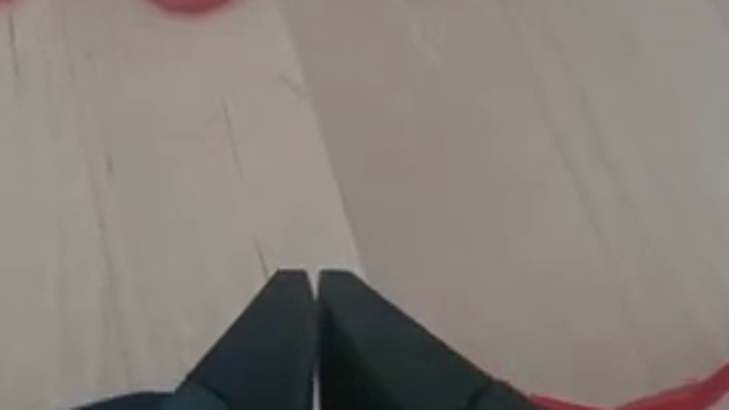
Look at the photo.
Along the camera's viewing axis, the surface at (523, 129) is 18 centimeters out.
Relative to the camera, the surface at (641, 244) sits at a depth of 18 centimeters.
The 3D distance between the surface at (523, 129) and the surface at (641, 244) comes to 3 centimeters.
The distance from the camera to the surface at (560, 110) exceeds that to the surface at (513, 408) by 11 centimeters.
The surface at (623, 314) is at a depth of 17 centimeters.
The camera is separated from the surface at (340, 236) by 17 centimeters.
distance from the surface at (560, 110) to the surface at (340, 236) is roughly 6 centimeters
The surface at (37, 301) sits 15 centimeters from the camera.
